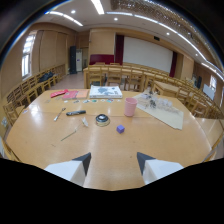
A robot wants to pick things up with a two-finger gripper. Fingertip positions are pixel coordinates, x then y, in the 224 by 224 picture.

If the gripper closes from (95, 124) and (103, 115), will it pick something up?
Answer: Yes

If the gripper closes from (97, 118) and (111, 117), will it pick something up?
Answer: No

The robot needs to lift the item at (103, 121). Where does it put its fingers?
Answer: [[94, 119], [109, 121]]

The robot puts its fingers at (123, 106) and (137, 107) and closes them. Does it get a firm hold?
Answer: Yes

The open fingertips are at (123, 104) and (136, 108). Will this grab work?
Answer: Yes

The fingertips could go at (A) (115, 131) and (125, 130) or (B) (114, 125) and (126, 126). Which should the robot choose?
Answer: A

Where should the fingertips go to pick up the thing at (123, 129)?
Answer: [[114, 129], [126, 131]]

